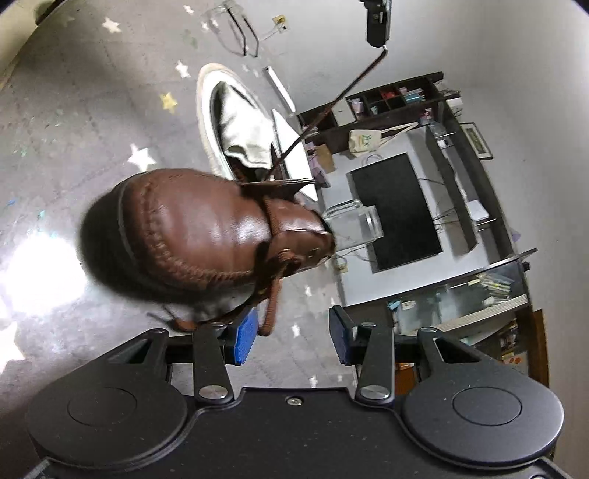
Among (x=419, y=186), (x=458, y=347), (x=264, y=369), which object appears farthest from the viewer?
(x=419, y=186)

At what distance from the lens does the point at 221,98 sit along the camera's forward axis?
0.302m

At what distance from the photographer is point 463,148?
86.26 inches

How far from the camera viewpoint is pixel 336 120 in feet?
8.489

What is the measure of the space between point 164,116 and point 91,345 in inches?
6.87

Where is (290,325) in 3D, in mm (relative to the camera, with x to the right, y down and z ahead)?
(-5, 93, 305)

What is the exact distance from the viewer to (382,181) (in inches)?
102.70

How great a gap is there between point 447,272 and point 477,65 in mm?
2336

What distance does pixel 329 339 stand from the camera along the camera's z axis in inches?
17.04

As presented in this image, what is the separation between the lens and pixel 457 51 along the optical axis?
1.900m

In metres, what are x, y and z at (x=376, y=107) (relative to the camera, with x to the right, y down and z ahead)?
(0.841, -1.419, 2.488)

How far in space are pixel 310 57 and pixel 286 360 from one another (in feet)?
8.292

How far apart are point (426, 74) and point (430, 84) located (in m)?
0.122

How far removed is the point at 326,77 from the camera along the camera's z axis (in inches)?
90.23

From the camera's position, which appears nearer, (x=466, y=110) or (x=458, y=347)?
(x=458, y=347)

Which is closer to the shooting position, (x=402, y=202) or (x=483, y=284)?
(x=483, y=284)

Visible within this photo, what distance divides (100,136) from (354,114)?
2830 mm

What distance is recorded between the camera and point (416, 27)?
1.697m

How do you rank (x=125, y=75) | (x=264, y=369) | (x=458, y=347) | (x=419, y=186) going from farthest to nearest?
(x=419, y=186), (x=264, y=369), (x=125, y=75), (x=458, y=347)

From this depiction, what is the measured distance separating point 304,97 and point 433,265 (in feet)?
6.846

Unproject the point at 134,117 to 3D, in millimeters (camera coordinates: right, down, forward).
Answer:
(-111, -87, 151)

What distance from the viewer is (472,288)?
1865 millimetres
